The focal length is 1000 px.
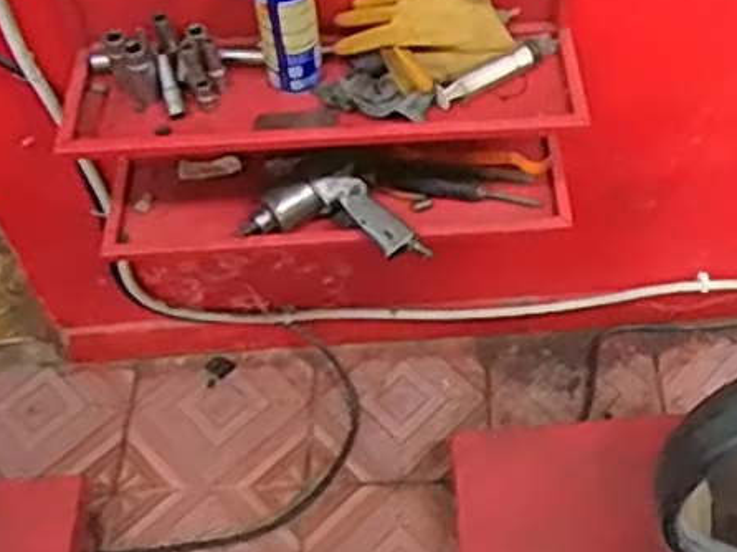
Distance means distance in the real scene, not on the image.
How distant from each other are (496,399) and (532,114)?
0.678 metres

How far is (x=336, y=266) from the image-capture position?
1581mm

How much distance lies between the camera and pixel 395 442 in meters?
1.646

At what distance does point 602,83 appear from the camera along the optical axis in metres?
1.234

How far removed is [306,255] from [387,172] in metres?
0.338

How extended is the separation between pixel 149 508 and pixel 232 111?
75.5 centimetres

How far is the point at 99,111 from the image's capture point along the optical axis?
45.59 inches

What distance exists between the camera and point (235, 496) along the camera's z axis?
5.310 feet

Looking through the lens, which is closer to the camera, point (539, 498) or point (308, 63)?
point (308, 63)

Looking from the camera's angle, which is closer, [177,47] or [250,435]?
[177,47]

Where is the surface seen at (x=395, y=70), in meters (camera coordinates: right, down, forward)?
(0.030, -0.231, 1.111)

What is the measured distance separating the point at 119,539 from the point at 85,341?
12.37 inches

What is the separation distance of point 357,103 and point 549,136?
0.312 m

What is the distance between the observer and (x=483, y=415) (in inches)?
66.52

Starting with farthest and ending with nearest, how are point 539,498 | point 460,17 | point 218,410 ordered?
point 218,410 > point 539,498 > point 460,17

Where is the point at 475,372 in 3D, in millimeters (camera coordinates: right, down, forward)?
(181, 161, 1698)

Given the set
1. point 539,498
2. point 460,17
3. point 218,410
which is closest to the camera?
point 460,17

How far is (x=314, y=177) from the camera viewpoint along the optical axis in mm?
1226

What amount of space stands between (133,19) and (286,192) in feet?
0.866

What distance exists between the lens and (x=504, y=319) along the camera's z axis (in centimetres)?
169.1

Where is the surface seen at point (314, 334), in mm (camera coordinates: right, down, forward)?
(-85, 95, 1706)

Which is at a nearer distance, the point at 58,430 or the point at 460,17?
the point at 460,17

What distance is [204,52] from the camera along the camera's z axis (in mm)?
1097
